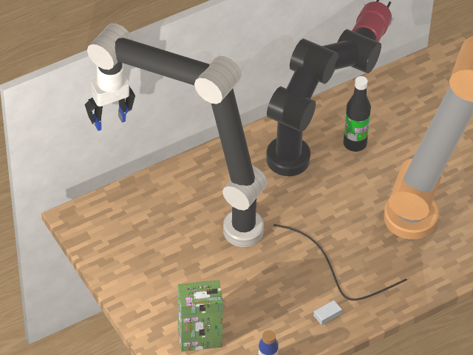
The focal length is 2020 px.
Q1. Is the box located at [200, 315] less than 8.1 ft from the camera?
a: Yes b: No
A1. b

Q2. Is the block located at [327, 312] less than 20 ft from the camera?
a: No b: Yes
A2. b

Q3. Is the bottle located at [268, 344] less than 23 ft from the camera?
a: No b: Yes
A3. b

